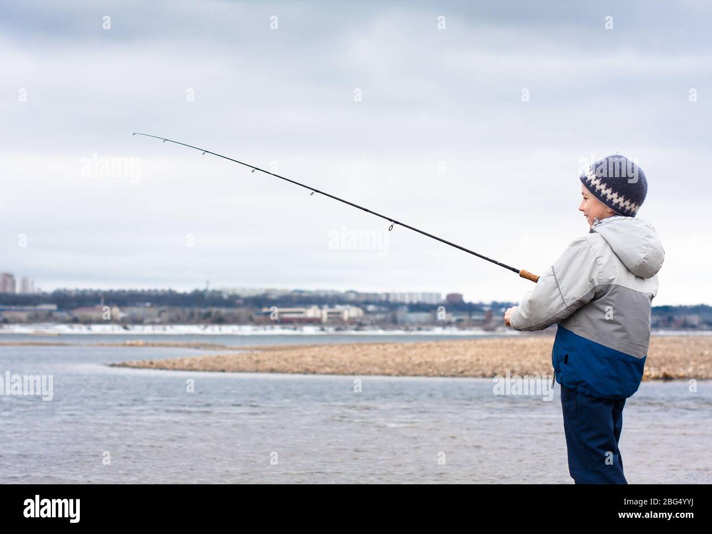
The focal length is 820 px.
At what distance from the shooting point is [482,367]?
32.9 m

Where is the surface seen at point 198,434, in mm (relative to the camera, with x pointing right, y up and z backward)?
(-2645, -2810, -13782)

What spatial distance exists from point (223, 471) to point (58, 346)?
6941 cm

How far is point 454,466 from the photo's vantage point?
1046cm

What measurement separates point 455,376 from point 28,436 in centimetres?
2034

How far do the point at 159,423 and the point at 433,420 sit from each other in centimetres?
526

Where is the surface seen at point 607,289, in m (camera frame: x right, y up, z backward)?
(1.21, -0.11, -3.95)

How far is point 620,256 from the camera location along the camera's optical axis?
393cm

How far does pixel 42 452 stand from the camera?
1160cm

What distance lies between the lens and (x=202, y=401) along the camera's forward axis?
20496mm

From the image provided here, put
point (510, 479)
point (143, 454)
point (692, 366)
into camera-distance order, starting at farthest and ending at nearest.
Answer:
point (692, 366), point (143, 454), point (510, 479)

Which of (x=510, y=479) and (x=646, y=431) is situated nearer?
(x=510, y=479)

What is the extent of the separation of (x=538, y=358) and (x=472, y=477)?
2505 centimetres

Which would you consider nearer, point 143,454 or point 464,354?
point 143,454

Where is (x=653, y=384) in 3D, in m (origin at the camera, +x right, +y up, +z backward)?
(9.61, -3.78, -26.49)

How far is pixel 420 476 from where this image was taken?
381 inches

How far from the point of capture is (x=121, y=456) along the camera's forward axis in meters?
11.3

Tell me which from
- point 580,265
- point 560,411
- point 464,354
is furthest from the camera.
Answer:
point 464,354

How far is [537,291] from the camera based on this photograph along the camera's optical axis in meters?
3.97

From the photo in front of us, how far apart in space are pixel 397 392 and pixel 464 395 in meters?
2.04

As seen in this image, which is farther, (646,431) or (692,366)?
(692,366)

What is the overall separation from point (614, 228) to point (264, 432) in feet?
35.9

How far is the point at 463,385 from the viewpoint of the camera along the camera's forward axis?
1058 inches
